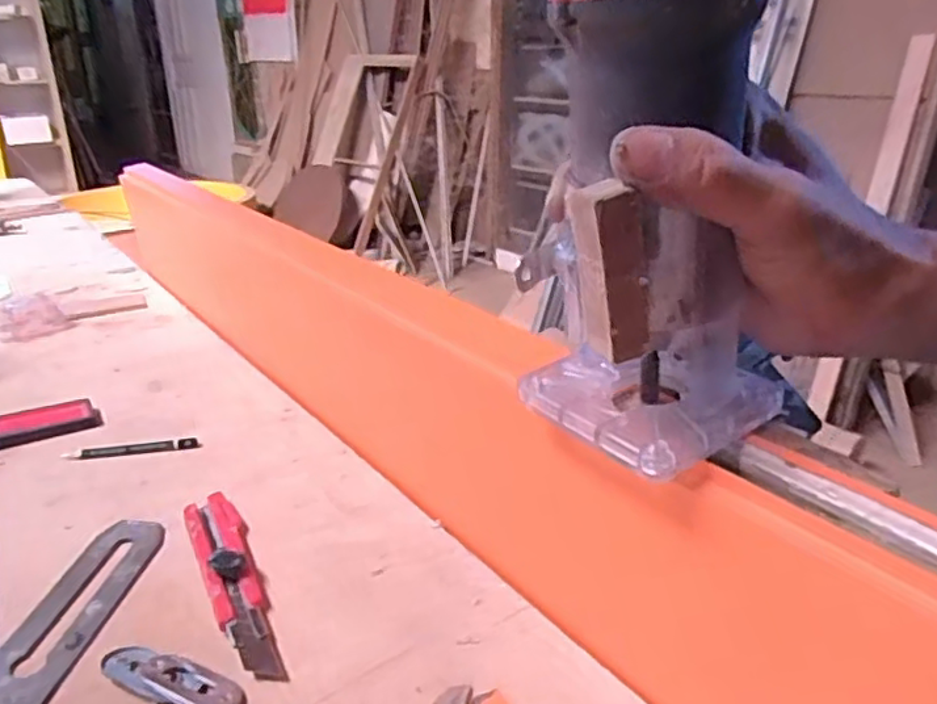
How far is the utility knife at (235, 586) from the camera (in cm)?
44.7
